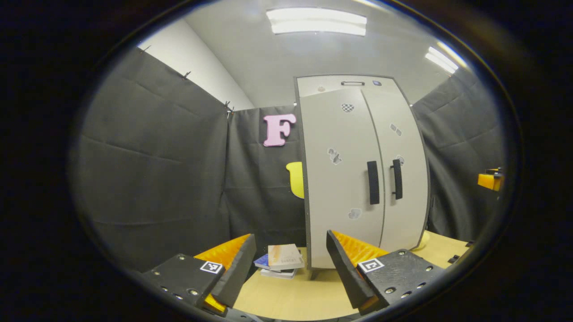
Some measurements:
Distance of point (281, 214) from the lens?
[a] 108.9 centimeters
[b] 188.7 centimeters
a
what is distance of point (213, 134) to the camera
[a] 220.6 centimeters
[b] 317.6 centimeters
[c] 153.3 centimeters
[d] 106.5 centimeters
d
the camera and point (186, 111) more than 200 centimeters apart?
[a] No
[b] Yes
a
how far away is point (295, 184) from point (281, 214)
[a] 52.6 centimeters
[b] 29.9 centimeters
b
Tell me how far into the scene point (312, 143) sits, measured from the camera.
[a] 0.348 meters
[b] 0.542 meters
b
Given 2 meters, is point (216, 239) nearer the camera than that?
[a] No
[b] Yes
b
